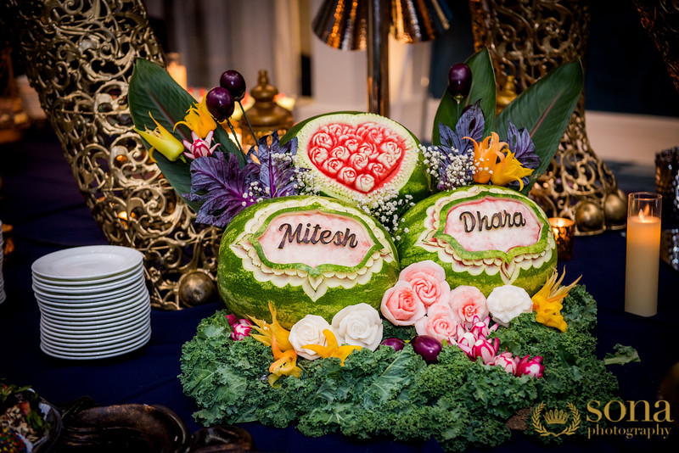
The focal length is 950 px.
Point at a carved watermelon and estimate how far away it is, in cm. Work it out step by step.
Pixel: (304, 259)
Edge pixels: (219, 264), (395, 254)
Apparent span = sqrt((395 - 219)**2 + (264 - 254)**2) = 176 px
Physical span ~ 30.5 cm
Depth = focal length * physical span / apparent span = 950 * 30.5 / 176 = 164.6 cm
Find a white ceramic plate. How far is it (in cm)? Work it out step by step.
Pixel: (94, 295)
Edge pixels: (36, 295), (144, 286)
Apparent span = sqrt((144 - 36)**2 + (295 - 286)**2) = 108 px
Physical span ~ 19.1 cm
Depth = focal length * physical span / apparent span = 950 * 19.1 / 108 = 168.0 cm
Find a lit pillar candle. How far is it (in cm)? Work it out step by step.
Pixel: (642, 254)
Edge pixels: (641, 315), (644, 192)
Apparent span = sqrt((644 - 641)**2 + (315 - 192)**2) = 123 px
Physical span ~ 23.9 cm
Depth = focal length * physical span / apparent span = 950 * 23.9 / 123 = 184.6 cm
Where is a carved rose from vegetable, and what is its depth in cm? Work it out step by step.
Pixel: (427, 282)
Edge pixels: (408, 265), (448, 300)
Apparent span = sqrt((448 - 408)**2 + (300 - 265)**2) = 53 px
Physical span ~ 9.2 cm
Depth = focal length * physical span / apparent span = 950 * 9.2 / 53 = 164.9 cm
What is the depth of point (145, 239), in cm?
202.5
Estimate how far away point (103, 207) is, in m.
2.08
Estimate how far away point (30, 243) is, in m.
2.39
